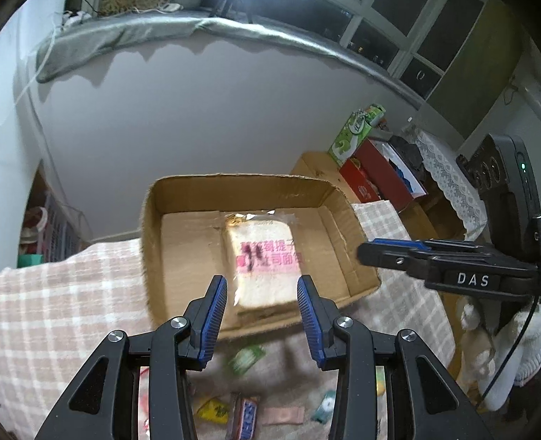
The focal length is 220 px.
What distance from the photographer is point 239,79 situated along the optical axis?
19.72 inches

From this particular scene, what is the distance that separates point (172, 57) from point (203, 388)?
2.018 ft

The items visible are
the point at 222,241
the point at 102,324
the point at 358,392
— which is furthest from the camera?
the point at 222,241

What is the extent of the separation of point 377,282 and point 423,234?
3.033 feet

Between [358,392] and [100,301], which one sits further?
[100,301]

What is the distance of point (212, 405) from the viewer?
15.5cm

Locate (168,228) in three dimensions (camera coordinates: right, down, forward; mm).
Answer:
(-127, 10, 251)

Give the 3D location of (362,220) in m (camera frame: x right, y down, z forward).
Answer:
(0.176, 0.000, 0.390)

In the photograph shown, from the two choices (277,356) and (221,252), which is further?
(221,252)

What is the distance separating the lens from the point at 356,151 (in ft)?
2.721

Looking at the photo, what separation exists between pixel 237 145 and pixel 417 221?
0.949 m

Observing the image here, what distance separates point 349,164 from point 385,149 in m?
0.186

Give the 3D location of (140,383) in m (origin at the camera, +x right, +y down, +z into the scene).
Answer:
(-0.132, 0.168, 0.147)

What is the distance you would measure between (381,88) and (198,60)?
2.350 feet

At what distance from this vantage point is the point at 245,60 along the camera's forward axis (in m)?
0.457

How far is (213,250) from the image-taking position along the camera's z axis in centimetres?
25.6

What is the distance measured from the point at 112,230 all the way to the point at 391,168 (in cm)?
115.9

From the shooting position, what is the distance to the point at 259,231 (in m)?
0.251

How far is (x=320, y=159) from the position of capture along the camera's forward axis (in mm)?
904

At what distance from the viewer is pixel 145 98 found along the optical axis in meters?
0.425

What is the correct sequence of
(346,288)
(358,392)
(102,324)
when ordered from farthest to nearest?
(346,288), (102,324), (358,392)

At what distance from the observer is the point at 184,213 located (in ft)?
0.880

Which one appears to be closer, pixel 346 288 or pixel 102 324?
pixel 102 324
